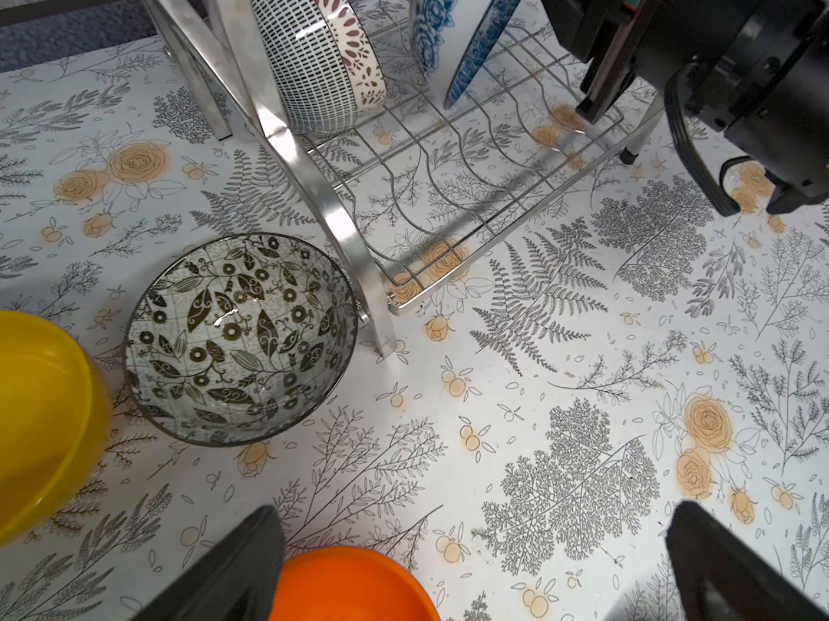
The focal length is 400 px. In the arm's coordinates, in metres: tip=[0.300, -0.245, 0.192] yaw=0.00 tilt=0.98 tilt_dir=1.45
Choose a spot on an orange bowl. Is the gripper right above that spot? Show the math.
Orange bowl: at (353, 599)
Where the gripper would land: (424, 526)
Offset right in the image ≈ -0.038 m
Offset up in the image ≈ -0.033 m
Image right, in the arm's axes = (cos(yaw), sin(yaw)) = (cos(0.00), sin(0.00)) = (1.000, 0.000)
Image up, in the arm's axes = (-sin(yaw), cos(yaw)) = (0.000, 1.000)
Move = offset right * image right + offset up * image up = -0.038 * (1.000, 0.000) + (-0.033) * (0.000, 1.000) = (-0.038, -0.033) m
New position = tip + move = (0.300, -0.245) + (-0.038, -0.033) = (0.262, -0.278) m
Length of the move = sqrt((-0.038)^2 + (-0.033)^2) = 0.050 m
Lined up (within 0.02 m)? 0.050 >= 0.02, so no
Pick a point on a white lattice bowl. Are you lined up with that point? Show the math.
White lattice bowl: at (304, 49)
Where the gripper would land: (424, 526)
Offset right in the image ≈ -0.090 m
Offset up in the image ≈ 0.229 m
Image right, in the arm's axes = (cos(yaw), sin(yaw)) = (cos(0.00), sin(0.00)) = (1.000, 0.000)
Image up, in the arm's axes = (-sin(yaw), cos(yaw)) = (0.000, 1.000)
Move = offset right * image right + offset up * image up = -0.090 * (1.000, 0.000) + 0.229 * (0.000, 1.000) = (-0.090, 0.229) m
New position = tip + move = (0.300, -0.245) + (-0.090, 0.229) = (0.210, -0.016) m
Length of the move = sqrt((-0.090)^2 + 0.229^2) = 0.246 m
Lined up (within 0.02 m)? 0.246 >= 0.02, so no
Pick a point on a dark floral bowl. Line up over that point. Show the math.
Dark floral bowl: at (240, 337)
Where the gripper would land: (424, 526)
Offset right in the image ≈ -0.129 m
Offset up in the image ≈ 0.104 m
Image right, in the arm's axes = (cos(yaw), sin(yaw)) = (cos(0.00), sin(0.00)) = (1.000, 0.000)
Image up, in the arm's axes = (-sin(yaw), cos(yaw)) = (0.000, 1.000)
Move = offset right * image right + offset up * image up = -0.129 * (1.000, 0.000) + 0.104 * (0.000, 1.000) = (-0.129, 0.104) m
New position = tip + move = (0.300, -0.245) + (-0.129, 0.104) = (0.171, -0.141) m
Length of the move = sqrt((-0.129)^2 + 0.104^2) = 0.166 m
Lined up already (within 0.02 m)? 0.166 >= 0.02, so no
